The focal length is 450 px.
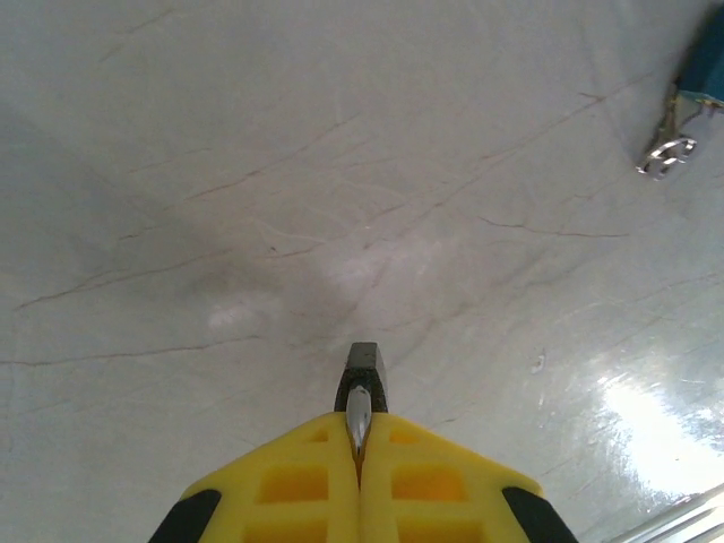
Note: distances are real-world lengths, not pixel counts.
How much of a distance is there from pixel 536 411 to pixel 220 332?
0.429ft

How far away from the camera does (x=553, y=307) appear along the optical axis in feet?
0.504

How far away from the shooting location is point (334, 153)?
106mm

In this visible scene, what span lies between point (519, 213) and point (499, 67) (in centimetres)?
4.2

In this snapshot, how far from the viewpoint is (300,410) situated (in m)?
0.138

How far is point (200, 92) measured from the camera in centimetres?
9.2

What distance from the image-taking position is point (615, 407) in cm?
19.5

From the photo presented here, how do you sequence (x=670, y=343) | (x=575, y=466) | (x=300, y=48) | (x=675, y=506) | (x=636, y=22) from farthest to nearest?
(x=675, y=506) → (x=575, y=466) → (x=670, y=343) → (x=636, y=22) → (x=300, y=48)

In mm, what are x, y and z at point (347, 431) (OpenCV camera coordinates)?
(-1, 29, 81)

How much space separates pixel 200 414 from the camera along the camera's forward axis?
127 millimetres

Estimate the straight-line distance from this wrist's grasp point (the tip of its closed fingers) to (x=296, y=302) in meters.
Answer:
0.043

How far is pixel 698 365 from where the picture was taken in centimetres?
20.1

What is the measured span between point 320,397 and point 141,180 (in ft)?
0.266

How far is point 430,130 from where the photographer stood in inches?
4.37

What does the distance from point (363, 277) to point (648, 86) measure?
0.322 ft

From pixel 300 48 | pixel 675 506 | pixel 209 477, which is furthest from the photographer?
pixel 675 506

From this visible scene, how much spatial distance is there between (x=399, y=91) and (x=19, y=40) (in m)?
0.075

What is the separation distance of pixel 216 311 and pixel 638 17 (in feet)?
0.439

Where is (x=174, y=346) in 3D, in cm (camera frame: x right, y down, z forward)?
(-4.7, 1.9, 11.5)

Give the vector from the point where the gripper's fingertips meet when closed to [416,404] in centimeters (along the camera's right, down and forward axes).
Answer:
(2.0, 1.0, 6.1)

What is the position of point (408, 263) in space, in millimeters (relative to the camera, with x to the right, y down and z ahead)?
(15, -3, 127)

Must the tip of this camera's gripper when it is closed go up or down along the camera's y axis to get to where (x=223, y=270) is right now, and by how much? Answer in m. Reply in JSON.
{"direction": "up", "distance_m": 0.036}

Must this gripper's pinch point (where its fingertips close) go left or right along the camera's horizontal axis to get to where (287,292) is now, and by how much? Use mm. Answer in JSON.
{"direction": "left", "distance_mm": 19}

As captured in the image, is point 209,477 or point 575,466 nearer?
point 209,477

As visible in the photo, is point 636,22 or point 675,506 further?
point 675,506

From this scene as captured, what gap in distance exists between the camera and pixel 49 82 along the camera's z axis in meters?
0.083

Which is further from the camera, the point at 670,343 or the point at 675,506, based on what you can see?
the point at 675,506
